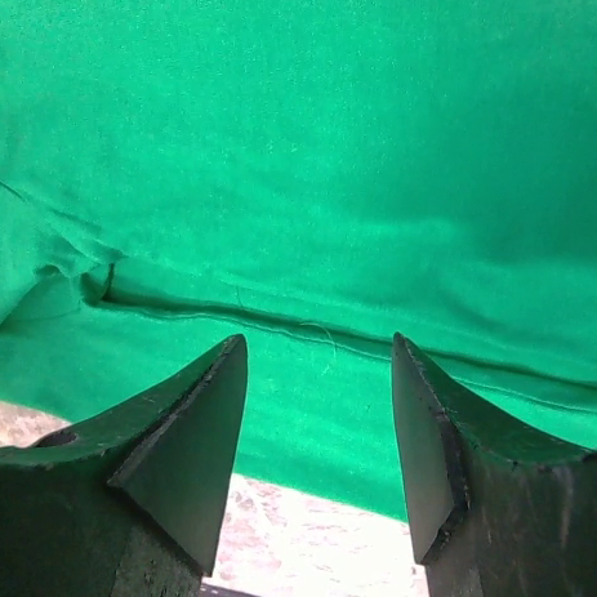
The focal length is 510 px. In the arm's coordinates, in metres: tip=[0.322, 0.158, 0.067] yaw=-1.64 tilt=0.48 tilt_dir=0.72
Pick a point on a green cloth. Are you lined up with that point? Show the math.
Green cloth: pixel (484, 168)
Spot straight below the gripper: (369, 269)
Gap right in the image ≈ 0.035 m
Gap up in the image ≈ 0.042 m
Image right, in the arm's axes = (cos(yaw), sin(yaw)) = (cos(-1.64), sin(-1.64)) = (-0.069, -0.998)
Image up, in the arm's axes = (-sin(yaw), cos(yaw)) = (0.998, -0.069)
Move = gap right * image right + gap up * image up = 0.035 * (-0.069, -0.998) + 0.042 * (0.998, -0.069) = (0.040, -0.038) m
Target = tip + move = (0.322, 0.158) + (0.040, -0.038) = (0.362, 0.120) m
Length of the move = sqrt(0.040^2 + (-0.038)^2) = 0.055 m
Lined up (within 0.02 m)? 0.055 >= 0.02, so no
